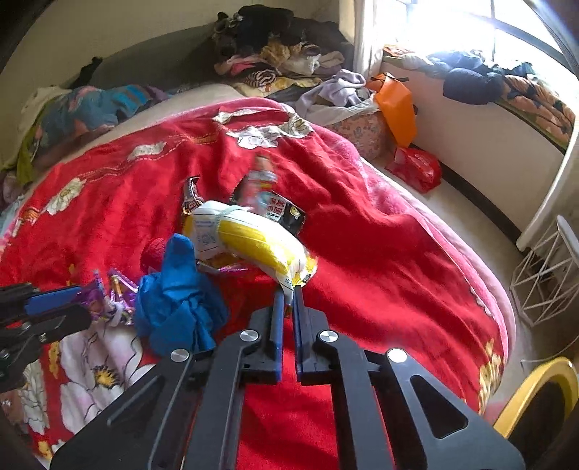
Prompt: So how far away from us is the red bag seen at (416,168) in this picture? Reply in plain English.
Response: Its depth is about 1.072m.

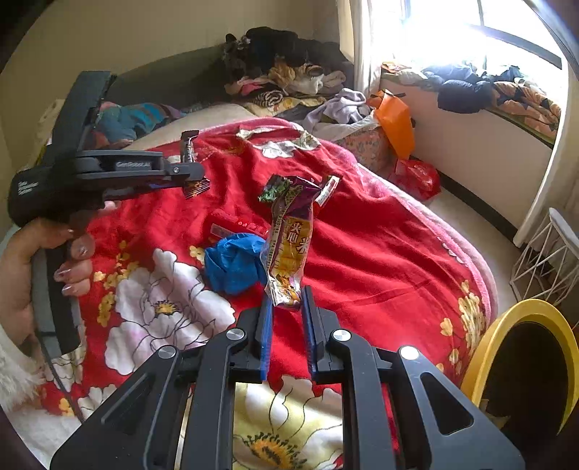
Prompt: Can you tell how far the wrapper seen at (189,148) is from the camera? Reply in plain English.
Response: The camera is 0.197m from the wrapper seen at (189,148).

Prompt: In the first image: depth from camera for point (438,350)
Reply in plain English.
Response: That's 0.121m.

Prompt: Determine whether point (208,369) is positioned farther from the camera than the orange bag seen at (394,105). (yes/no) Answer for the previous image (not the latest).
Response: No.

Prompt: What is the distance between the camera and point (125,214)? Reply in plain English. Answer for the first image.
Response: That's 0.215m.

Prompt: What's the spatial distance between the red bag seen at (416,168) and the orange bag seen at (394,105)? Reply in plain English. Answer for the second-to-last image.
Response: ~0.387m

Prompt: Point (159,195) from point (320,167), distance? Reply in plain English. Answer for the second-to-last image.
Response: approx 0.202m

